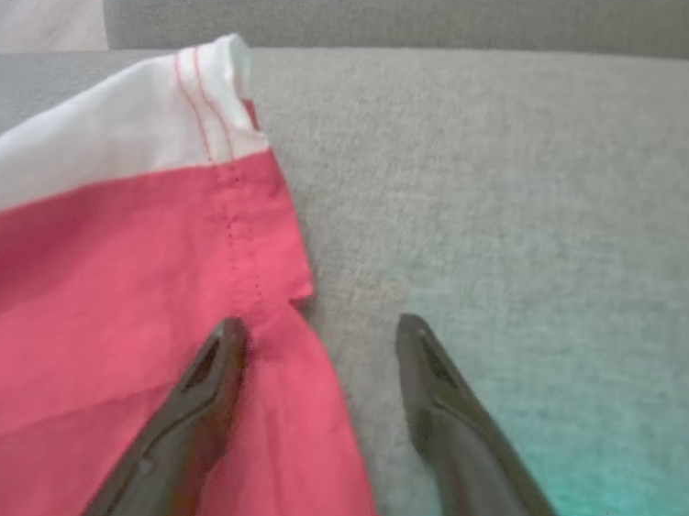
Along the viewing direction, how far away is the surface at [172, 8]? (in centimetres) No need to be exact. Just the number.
31
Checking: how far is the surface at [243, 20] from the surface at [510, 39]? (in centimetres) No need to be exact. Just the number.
16
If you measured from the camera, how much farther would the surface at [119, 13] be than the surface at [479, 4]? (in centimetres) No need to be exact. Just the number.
7
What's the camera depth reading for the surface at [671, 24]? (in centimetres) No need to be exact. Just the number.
24
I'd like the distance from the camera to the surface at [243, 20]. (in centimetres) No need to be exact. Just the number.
30
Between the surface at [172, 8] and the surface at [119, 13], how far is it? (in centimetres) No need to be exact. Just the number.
5
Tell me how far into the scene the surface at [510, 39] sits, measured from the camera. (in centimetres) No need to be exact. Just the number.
26
